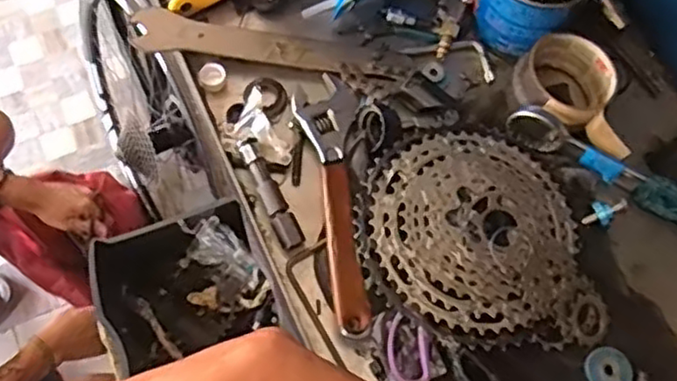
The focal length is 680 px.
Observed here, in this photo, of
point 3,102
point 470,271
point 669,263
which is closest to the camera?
point 470,271

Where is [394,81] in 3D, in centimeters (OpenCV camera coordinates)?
(5.2, -10.1, 62.7)

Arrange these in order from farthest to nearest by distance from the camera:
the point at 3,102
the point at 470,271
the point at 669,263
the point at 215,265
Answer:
1. the point at 3,102
2. the point at 215,265
3. the point at 669,263
4. the point at 470,271

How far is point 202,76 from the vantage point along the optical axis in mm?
627

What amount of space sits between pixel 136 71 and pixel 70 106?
1.653ft

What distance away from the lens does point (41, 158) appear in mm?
1510

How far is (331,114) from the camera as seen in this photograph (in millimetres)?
612

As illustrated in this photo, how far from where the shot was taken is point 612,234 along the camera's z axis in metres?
0.612

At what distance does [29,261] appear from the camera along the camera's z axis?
1.159 meters

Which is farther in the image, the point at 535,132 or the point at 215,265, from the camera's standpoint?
the point at 215,265

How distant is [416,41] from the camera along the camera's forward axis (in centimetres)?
66.2

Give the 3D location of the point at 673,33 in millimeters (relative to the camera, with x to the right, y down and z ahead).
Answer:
(315, -148, 639)

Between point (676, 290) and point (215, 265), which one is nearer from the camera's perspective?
point (676, 290)

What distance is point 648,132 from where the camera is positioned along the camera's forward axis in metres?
0.640

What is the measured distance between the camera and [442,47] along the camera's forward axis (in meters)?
0.637

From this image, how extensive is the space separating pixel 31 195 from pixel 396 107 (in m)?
0.739

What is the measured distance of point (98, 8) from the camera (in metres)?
1.231

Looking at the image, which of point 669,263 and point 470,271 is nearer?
point 470,271

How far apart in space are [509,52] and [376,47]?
0.419 ft

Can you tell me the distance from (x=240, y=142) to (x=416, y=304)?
20.4 cm

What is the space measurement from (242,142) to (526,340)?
0.942ft

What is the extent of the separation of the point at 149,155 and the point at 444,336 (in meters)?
0.772

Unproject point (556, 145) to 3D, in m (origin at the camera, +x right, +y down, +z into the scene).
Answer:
(0.198, -0.041, 0.615)
